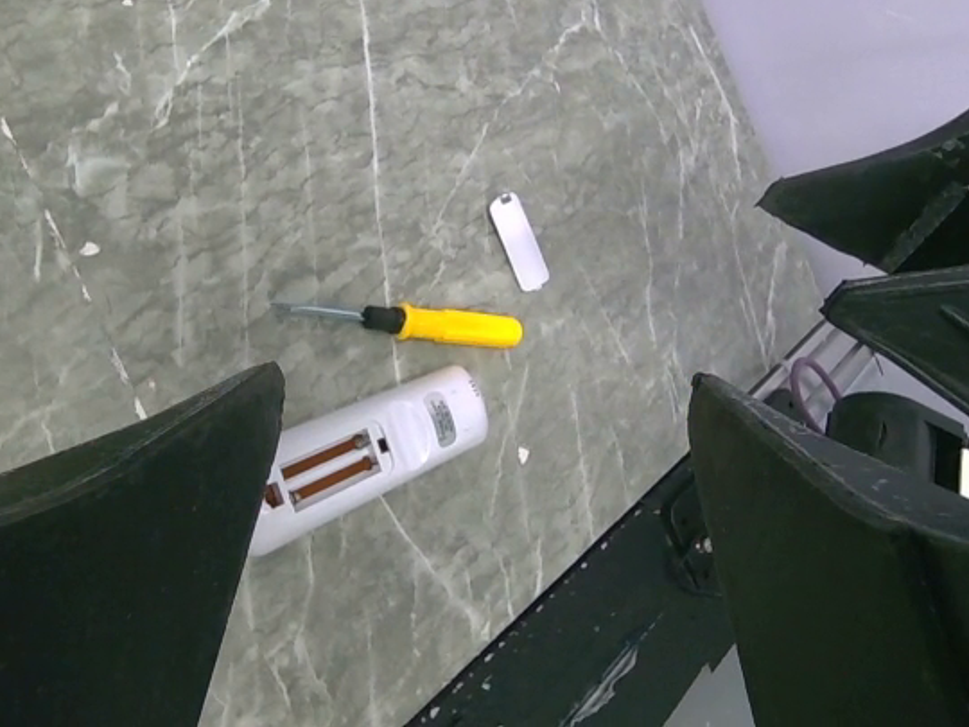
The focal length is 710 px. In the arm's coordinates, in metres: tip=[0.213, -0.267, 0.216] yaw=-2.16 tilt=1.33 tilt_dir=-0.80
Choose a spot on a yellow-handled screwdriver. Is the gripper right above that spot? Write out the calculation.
Yellow-handled screwdriver: at (411, 324)
Spot straight below the gripper: (188, 471)
Error right in the picture ≈ 0.092 m
Error up in the picture ≈ 0.081 m
Picture right, in the arm's axes = (cos(yaw), sin(yaw)) = (cos(-2.16), sin(-2.16)) = (-0.556, -0.831)
Picture up, in the arm's axes = (-sin(yaw), cos(yaw)) = (0.831, -0.556)
Move = error right × picture right + error up × picture up = 0.092 × (-0.556, -0.831) + 0.081 × (0.831, -0.556) = (0.016, -0.121) m
Goal = tip + move = (0.213, -0.267) + (0.016, -0.121) = (0.229, -0.388) m
Length of the move = √(0.016² + (-0.121)²) = 0.122 m
Lined up (within 0.02 m)? 0.122 ≥ 0.02, so no
